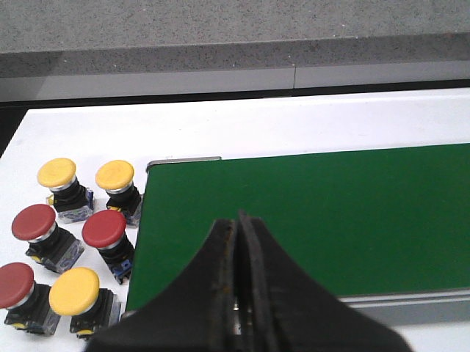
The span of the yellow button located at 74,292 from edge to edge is 3.7 cm.
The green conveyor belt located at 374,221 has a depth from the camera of 32.0 cm.
